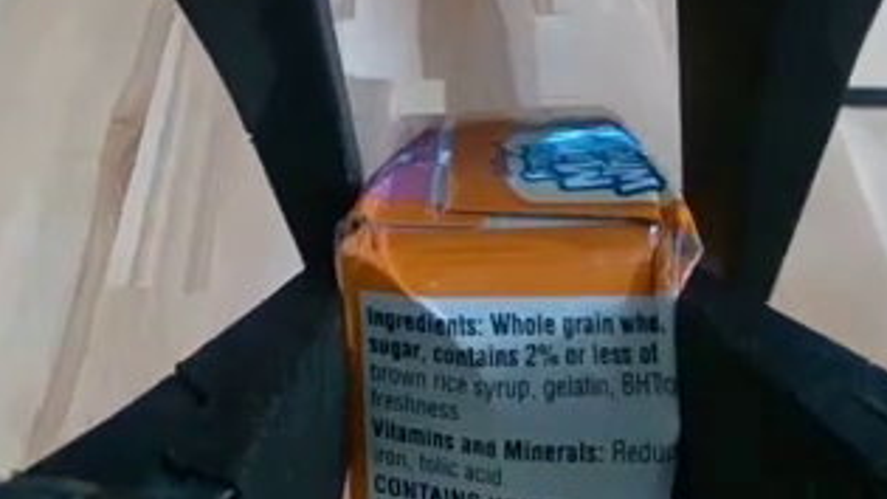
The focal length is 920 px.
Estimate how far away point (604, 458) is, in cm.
9.0
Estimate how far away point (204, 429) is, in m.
0.065
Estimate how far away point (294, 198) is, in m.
0.108
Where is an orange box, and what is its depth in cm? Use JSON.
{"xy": [522, 243], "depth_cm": 9.1}
